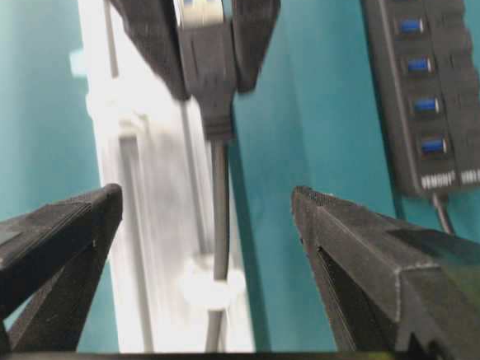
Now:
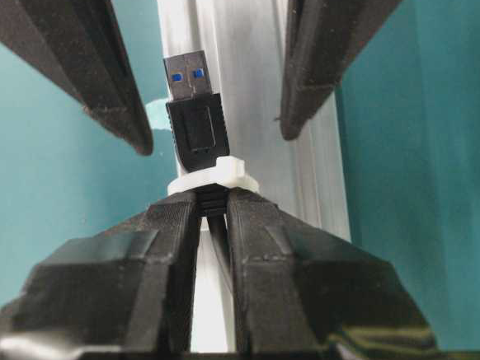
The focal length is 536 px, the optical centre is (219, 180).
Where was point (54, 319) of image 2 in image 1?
on the gripper
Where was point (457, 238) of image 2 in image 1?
[317, 157]
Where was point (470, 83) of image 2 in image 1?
[321, 40]
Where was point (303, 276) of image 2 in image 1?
on the gripper
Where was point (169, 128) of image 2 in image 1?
[87, 74]
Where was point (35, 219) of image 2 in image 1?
out of view
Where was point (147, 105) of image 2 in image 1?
[69, 56]
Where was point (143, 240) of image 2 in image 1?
on the gripper
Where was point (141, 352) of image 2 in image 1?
on the gripper
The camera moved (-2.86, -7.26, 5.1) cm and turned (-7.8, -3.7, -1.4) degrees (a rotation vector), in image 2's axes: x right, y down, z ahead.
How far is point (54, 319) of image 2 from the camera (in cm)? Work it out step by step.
Match in image 1: it moves with the camera, so can't triangulate
Depth by eye ≈ 7.8 cm
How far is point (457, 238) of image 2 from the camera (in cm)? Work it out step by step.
Match in image 1: (317, 157)
Lens distortion: small
Corrected for the turn = (317, 157) rotated by (7.8, 3.7, 1.4) degrees = (357, 85)
Parallax in y = 85 - 238 = -153 px
Pixels from centre = 85 - 180 = -95 px
Depth = (focal length × move down - pixels from centre × move ahead) / parallax = (536 × (-7.26) - (-95) × 5.1) / (-153) = (-3891.36 - (-484.5)) / (-153) = -3406.86 / (-153) = 22.3 cm
